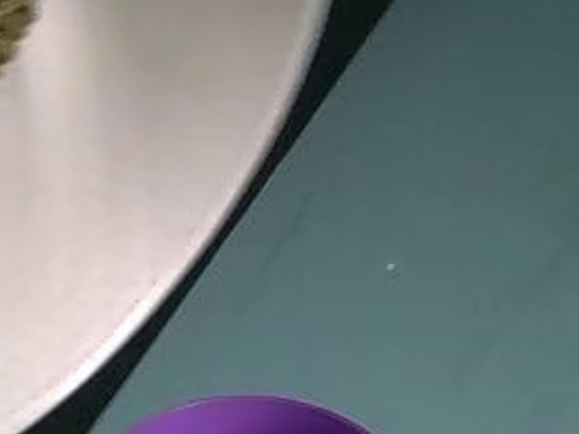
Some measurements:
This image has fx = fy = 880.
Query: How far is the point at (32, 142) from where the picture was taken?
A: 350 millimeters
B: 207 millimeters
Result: B
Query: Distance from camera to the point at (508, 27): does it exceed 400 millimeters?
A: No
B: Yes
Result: B
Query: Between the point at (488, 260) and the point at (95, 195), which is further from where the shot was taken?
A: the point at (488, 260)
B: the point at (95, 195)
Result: A
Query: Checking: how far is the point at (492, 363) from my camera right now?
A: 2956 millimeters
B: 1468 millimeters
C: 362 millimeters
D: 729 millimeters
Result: D
